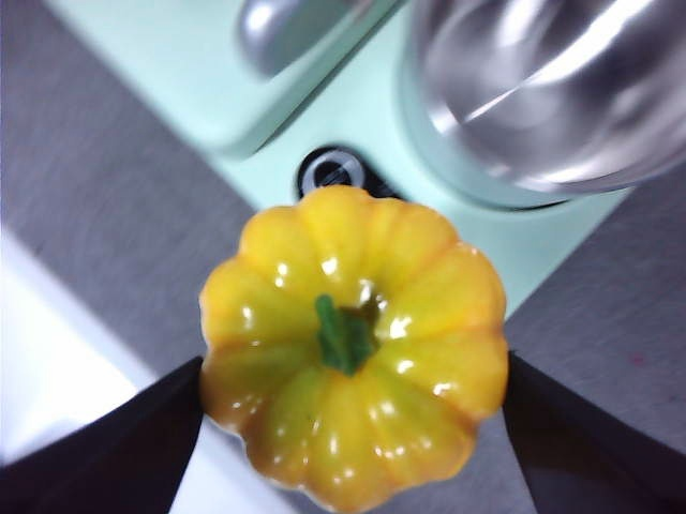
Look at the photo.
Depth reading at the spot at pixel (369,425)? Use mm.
~94 mm
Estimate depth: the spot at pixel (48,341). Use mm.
~360 mm
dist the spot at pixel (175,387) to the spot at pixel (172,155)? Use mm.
~291 mm
